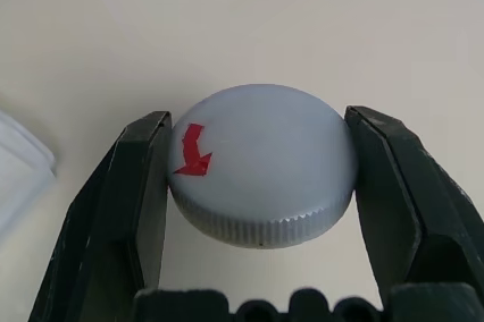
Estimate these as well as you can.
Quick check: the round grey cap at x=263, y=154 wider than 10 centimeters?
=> no
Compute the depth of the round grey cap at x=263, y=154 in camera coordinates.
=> Around 0.110 meters.
